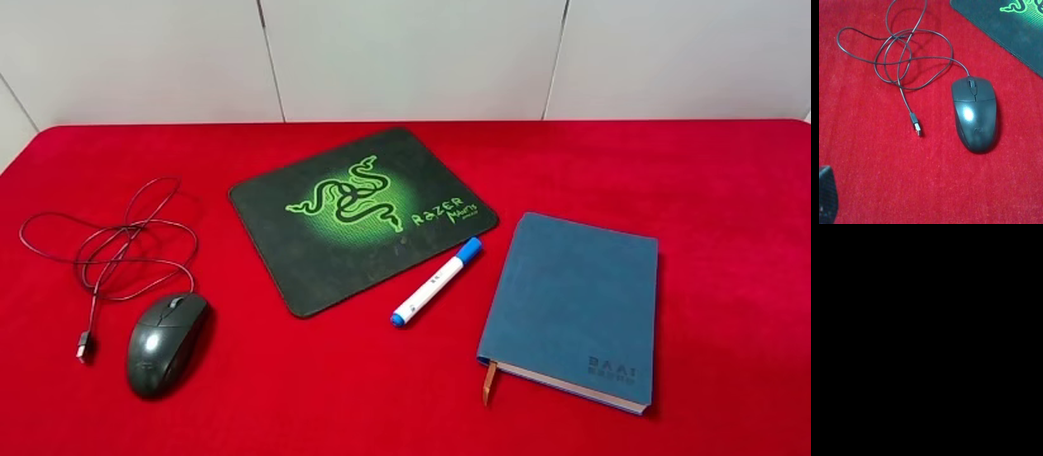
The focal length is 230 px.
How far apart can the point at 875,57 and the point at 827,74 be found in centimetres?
9.4

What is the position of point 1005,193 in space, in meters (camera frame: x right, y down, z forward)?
(0.100, 0.110, 0.315)

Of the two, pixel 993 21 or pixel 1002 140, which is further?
pixel 993 21

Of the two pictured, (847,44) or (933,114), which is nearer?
(933,114)

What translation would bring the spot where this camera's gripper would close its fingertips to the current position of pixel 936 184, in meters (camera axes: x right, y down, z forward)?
(-0.002, 0.067, 0.211)

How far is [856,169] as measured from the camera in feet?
1.15

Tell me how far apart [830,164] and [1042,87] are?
364mm

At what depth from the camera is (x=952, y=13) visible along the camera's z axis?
0.47 meters

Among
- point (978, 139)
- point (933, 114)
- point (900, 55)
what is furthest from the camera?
point (900, 55)

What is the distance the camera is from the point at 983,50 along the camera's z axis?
0.43 metres

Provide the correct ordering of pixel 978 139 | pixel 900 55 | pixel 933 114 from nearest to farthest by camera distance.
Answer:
pixel 978 139, pixel 933 114, pixel 900 55

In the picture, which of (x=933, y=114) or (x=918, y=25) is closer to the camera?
(x=933, y=114)

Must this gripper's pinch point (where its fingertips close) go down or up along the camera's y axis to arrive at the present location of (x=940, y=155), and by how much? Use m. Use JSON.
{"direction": "down", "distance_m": 0.031}

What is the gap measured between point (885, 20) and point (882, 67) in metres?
0.12

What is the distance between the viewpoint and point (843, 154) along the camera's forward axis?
1.190ft

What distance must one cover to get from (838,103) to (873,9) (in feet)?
0.77

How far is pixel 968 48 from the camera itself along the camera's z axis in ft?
1.44

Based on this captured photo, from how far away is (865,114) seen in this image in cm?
39.5

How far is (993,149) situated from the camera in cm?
34.6

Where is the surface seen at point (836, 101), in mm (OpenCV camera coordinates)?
(-166, -20, 413)

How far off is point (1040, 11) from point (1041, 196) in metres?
0.34

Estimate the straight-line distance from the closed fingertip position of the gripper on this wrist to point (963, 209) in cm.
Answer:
21.6

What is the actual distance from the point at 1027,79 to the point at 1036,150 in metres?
0.13

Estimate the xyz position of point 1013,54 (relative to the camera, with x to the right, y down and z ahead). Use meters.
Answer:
(0.152, -0.106, 0.418)

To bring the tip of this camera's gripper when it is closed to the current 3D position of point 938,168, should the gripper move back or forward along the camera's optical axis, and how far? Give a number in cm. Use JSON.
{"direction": "forward", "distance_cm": 22.1}

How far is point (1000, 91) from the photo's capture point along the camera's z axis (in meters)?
0.39

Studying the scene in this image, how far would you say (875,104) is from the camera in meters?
0.40
